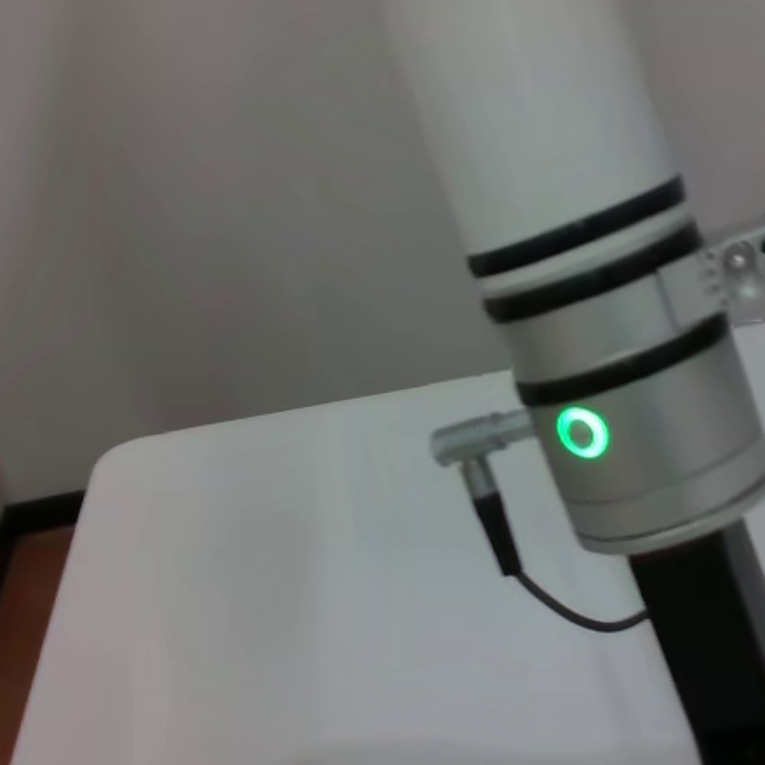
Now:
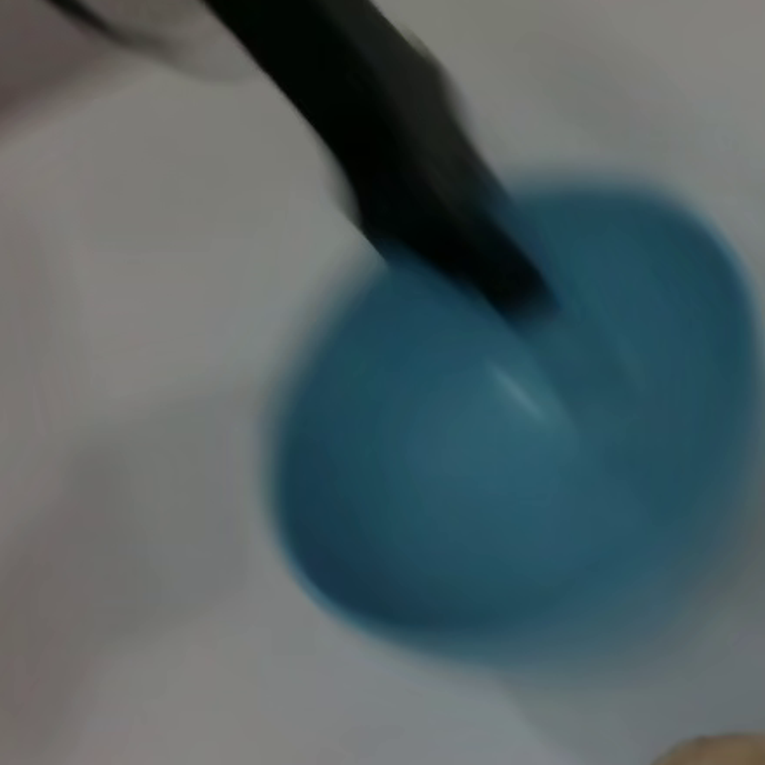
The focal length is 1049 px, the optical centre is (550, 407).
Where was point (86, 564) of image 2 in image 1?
out of view
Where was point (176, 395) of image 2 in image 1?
[420, 753]
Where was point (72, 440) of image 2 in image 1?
out of view
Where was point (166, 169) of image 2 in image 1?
[457, 497]
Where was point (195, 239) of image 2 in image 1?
[471, 581]
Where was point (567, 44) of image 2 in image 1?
out of view
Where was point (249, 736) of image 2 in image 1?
out of view
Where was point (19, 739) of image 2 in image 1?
out of view
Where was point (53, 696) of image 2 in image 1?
out of view
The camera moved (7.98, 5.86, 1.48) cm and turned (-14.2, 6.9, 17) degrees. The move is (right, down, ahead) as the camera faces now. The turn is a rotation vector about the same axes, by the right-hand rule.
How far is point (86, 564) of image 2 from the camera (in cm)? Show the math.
Match in image 1: out of view, so can't triangulate
Estimated depth ~ 41.2 cm
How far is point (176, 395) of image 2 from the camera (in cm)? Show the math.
Match in image 1: (420, 753)
Lens distortion: small
With the camera's turn undone = (420, 753) rotated by (14.2, -6.9, -17) degrees = (367, 528)
Disparity in x = 367 - 176 = 191 px
Pixels from centre = 367 - 550 = -183 px
Depth = (focal length * move right - pixels from centre * move ahead) / disparity = (1049 * 7.98 - (-183) * 1.48) / 191 = (8371.02 - (-270.84)) / 191 = 8641.86 / 191 = 45.2 cm
